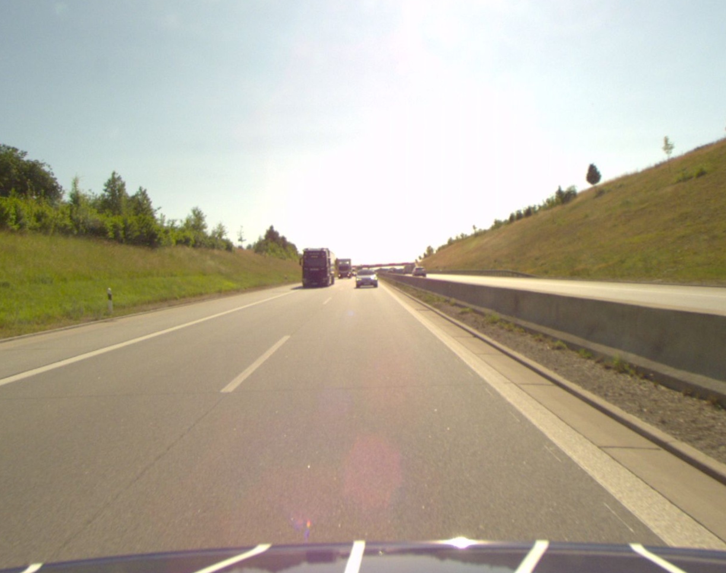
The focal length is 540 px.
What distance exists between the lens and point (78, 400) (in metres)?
7.47

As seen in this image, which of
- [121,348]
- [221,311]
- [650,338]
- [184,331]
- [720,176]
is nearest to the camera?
[650,338]

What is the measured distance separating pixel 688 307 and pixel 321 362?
38.3 ft

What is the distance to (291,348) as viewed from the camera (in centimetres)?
1168

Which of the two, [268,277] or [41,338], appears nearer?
[41,338]

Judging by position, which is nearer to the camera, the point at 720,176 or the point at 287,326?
the point at 287,326

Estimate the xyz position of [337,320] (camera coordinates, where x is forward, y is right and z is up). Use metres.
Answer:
(17.26, -0.83, -1.09)

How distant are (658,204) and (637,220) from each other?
16.0 feet

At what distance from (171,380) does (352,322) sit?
28.0ft

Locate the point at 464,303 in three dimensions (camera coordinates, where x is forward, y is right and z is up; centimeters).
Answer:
(1824, 338, -55)

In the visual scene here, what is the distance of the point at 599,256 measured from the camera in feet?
156

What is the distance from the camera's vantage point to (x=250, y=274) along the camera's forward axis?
6190 centimetres

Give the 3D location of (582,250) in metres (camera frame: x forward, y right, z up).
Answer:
(53.88, 21.83, 3.55)

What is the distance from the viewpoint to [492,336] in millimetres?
11962

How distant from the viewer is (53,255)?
90.0ft

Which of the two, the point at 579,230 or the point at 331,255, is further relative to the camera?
the point at 579,230

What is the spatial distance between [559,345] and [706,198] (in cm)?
4656

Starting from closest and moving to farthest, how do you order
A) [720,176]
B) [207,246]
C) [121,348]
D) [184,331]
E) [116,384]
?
[116,384] → [121,348] → [184,331] → [720,176] → [207,246]

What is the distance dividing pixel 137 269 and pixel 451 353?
90.1ft

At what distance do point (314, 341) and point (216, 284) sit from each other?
105 ft

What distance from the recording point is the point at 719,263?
29.7m

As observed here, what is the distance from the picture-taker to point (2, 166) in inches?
2372

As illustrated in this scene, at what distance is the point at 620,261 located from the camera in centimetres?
4215
